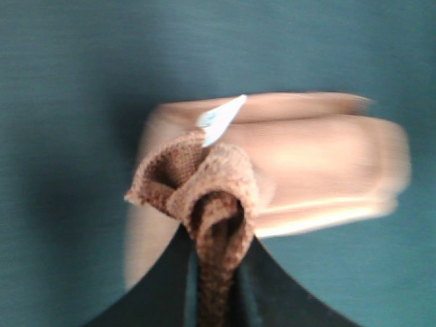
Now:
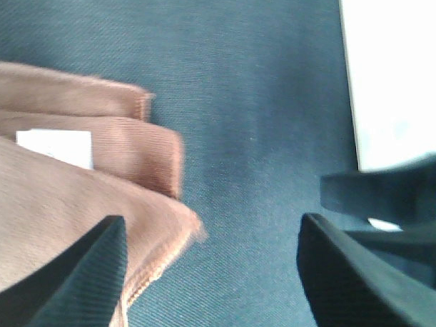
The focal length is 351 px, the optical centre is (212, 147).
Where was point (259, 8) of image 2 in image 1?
[409, 3]
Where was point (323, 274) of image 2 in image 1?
on the gripper
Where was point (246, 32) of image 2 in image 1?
[400, 26]
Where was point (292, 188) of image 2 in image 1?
out of view
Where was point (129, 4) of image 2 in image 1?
[308, 29]
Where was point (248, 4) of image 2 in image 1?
[399, 2]
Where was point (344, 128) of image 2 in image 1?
out of view
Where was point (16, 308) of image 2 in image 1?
on the gripper
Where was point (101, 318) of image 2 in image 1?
on the gripper
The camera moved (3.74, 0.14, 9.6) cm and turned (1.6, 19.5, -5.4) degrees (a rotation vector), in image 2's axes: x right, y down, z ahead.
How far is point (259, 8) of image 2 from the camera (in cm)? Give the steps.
Match in image 1: (409, 3)
Lens distortion: small
With the camera's turn undone = (409, 3) rotated by (-1.6, -19.5, 5.4) degrees = (282, 42)
Parallax in y = 42 - 8 = 34 px
Pixels from centre = 42 - 147 = -105 px
Depth = (focal length * move down - pixels from centre * move ahead) / parallax = (351 * 0.14 - (-105) * 9.6) / 34 = (49.14 - (-1008)) / 34 = 1057.14 / 34 = 31.1 cm
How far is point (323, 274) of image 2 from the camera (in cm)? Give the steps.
Match in image 1: it moves with the camera, so can't triangulate
Depth: about 10.0 cm
